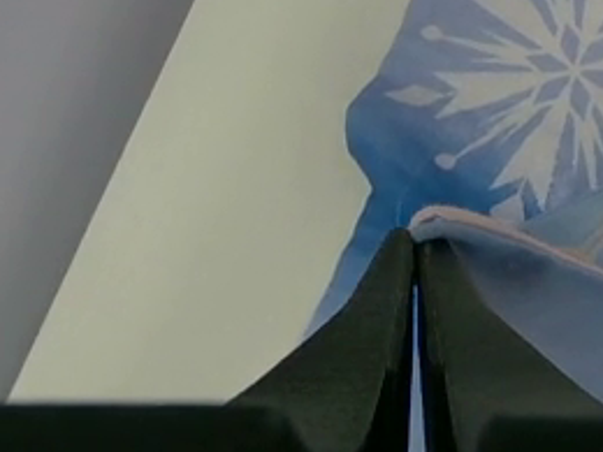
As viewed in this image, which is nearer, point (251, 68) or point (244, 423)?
point (244, 423)

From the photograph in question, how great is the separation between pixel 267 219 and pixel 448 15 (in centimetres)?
14.6

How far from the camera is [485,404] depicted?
0.081 metres

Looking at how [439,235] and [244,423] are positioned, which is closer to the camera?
[244,423]

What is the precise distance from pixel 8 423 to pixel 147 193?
51.2 centimetres

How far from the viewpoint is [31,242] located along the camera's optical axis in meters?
0.577

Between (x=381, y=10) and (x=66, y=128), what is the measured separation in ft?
0.671

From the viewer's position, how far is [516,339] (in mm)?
98

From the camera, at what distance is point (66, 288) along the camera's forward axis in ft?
1.838

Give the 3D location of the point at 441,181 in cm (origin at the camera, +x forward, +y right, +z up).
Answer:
(44.9, 7.0, 2.2)

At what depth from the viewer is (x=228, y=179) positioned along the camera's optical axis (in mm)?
517

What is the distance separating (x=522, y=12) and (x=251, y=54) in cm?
16.1

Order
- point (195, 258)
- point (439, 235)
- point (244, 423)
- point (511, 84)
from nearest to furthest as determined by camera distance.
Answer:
point (244, 423) < point (439, 235) < point (511, 84) < point (195, 258)

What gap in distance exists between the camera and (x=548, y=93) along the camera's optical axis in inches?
17.03

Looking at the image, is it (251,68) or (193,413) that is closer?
(193,413)

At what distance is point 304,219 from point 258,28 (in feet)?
0.388

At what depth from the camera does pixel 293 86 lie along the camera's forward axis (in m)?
0.507

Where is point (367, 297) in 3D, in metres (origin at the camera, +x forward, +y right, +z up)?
(0.115, 0.008, -0.009)

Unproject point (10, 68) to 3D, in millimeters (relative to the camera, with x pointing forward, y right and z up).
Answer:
(516, -157, 87)

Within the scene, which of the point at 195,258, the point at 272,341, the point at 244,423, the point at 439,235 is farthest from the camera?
the point at 195,258

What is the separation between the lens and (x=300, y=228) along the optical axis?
0.489m

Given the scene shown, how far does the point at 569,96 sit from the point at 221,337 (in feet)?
0.729

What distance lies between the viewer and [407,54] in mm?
474
